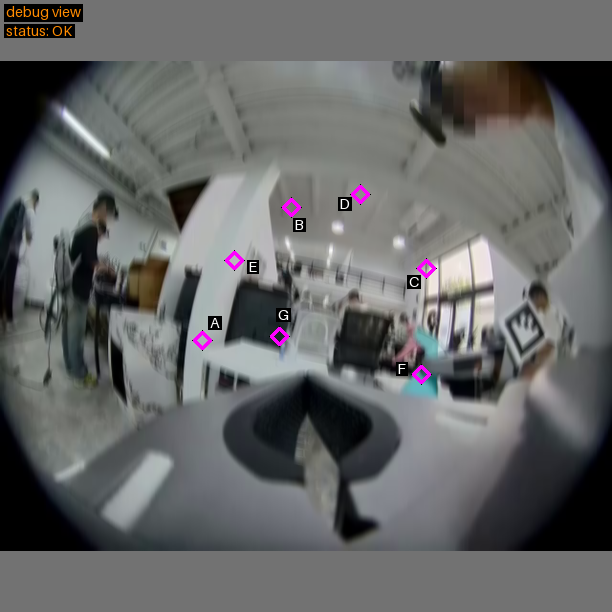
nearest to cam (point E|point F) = point F
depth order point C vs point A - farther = point C
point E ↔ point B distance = 5.99 meters
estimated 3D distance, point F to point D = 5.73 meters
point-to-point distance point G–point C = 6.88 meters
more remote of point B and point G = point B
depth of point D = 4.09 meters
